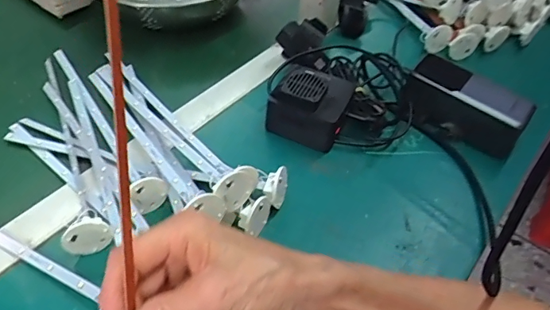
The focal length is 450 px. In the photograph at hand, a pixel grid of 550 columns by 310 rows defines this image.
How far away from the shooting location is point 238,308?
0.807 feet

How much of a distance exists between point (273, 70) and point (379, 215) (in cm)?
23.8

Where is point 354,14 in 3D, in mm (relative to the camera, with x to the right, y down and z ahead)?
(112, -197, 637)

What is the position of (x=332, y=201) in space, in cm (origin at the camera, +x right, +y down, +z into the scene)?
(5.6, 4.5, 44.1)

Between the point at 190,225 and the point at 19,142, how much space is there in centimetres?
30.3

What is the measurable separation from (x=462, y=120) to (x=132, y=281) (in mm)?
392

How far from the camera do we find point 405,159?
1.588ft

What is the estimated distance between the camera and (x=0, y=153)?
46.0 centimetres

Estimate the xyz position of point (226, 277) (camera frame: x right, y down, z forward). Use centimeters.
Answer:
(-2.6, 6.6, 24.5)

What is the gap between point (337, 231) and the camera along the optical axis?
42.6cm

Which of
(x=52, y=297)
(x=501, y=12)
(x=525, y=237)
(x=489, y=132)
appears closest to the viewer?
(x=52, y=297)

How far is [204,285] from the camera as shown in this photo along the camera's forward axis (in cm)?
24.4

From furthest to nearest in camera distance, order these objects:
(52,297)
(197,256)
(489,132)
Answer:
(489,132)
(52,297)
(197,256)

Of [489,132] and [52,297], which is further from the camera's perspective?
[489,132]

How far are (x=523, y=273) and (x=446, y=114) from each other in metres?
1.000

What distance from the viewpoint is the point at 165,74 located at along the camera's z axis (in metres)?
0.629

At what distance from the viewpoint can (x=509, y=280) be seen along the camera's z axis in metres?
1.248

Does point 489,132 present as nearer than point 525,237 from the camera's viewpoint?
Yes

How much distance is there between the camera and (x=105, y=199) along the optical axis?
1.354 feet

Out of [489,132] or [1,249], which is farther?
[489,132]

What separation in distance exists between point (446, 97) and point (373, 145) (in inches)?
3.77

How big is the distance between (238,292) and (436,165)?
0.312 meters

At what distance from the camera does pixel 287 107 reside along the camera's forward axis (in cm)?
46.3
